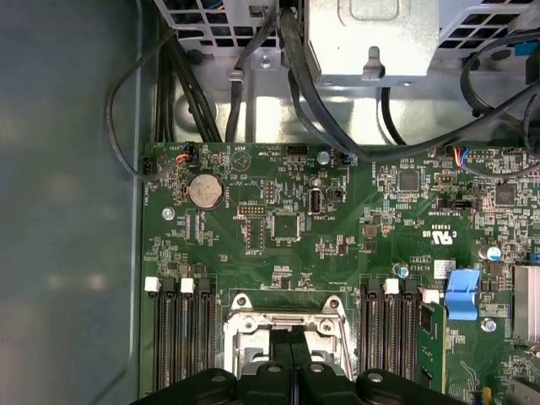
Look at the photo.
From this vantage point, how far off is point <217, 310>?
Somewhere near 0.20 m.
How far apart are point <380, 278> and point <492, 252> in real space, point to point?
That's roughly 0.06 m.
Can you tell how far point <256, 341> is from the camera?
Roughly 0.20 m from the viewpoint.
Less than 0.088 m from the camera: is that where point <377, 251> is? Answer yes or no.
No
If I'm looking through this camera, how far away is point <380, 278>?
The camera is 0.20 m from point <380, 278>.
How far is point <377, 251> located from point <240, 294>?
They're about 0.09 m apart.
